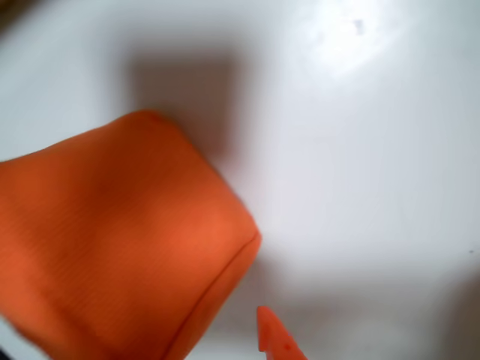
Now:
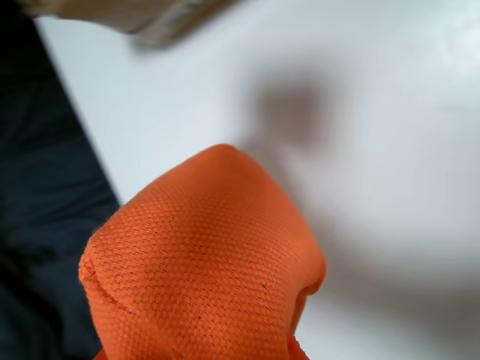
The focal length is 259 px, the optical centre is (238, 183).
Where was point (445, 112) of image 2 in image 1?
[288, 147]
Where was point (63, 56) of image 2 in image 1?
out of view
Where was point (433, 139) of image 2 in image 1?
[284, 178]
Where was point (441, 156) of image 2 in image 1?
[297, 196]
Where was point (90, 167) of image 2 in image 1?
out of view
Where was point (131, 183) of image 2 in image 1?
out of view
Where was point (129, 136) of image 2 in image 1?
out of view
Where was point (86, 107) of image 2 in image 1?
out of view
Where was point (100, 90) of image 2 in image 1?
out of view
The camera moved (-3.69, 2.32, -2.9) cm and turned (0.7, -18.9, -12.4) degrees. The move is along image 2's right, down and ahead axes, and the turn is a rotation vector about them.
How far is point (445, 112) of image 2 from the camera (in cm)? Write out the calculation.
In image 1: (288, 147)
Lens distortion: small
Without the rotation = (288, 147) rotated by (-0.7, 18.9, 12.4) degrees = (393, 169)
Disparity in y = 169 - 112 = 57 px
Pixels from centre = 169 - 183 = -14 px
Depth = (focal length * move down - pixels from centre * move ahead) / disparity = (259 * 2.32 - (-14) * (-2.9)) / 57 = (600.88 - 40.6) / 57 = 560.28 / 57 = 9.8 cm
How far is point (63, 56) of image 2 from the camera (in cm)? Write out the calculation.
In image 1: out of view, so can't triangulate
Depth ≈ 19.1 cm
